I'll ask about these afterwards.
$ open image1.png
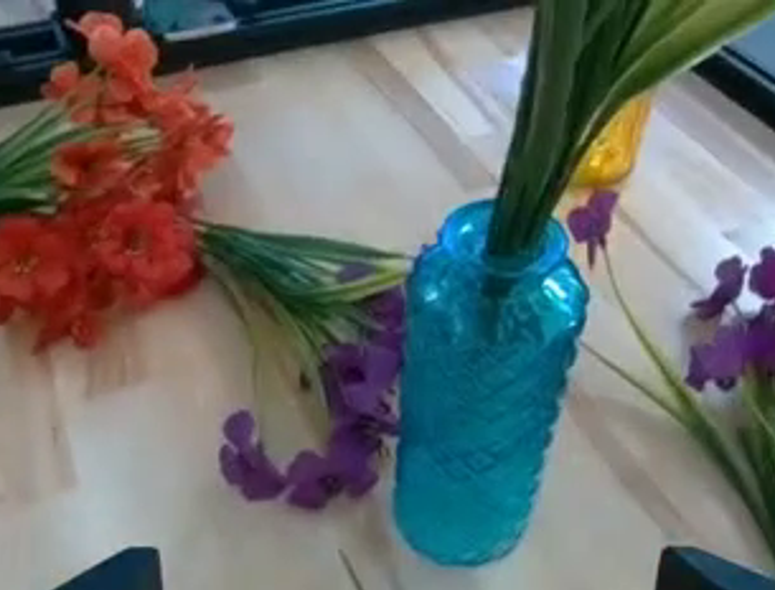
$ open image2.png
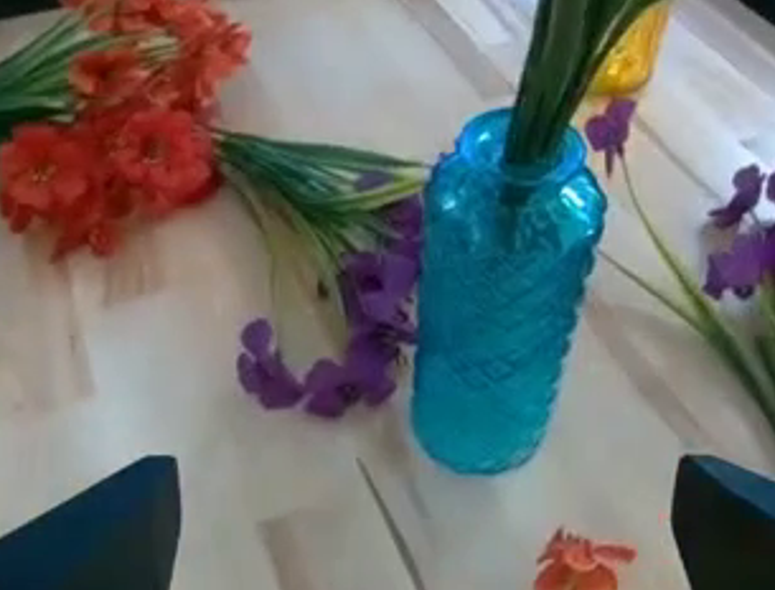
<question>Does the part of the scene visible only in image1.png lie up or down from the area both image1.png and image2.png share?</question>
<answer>Up</answer>
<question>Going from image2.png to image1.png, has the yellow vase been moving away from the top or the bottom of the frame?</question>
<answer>The top</answer>
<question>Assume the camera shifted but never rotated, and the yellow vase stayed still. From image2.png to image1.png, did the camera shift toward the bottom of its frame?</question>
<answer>No</answer>
